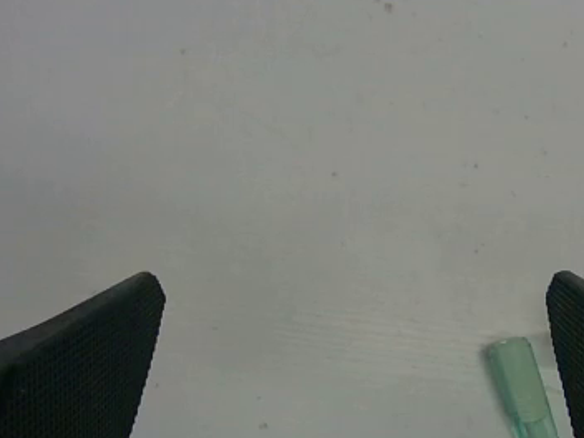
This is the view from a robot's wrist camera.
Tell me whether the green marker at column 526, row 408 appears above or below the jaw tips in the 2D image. below
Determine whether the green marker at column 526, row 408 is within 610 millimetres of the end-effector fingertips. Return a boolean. true
